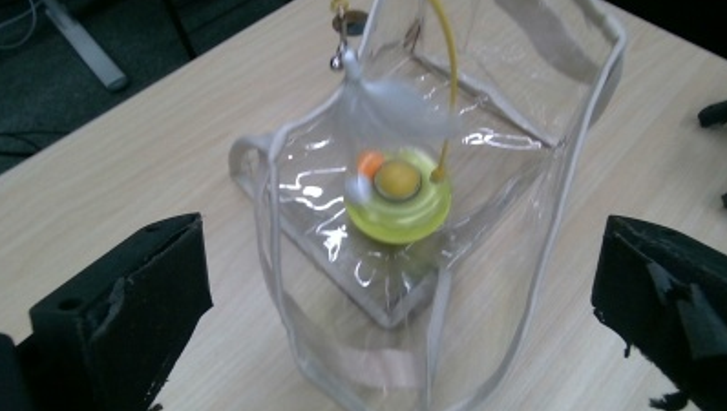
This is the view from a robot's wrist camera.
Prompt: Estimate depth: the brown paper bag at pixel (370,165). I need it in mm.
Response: No brown paper bag in view

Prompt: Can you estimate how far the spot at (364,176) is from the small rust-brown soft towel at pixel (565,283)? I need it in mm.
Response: Can't see any small rust-brown soft towel

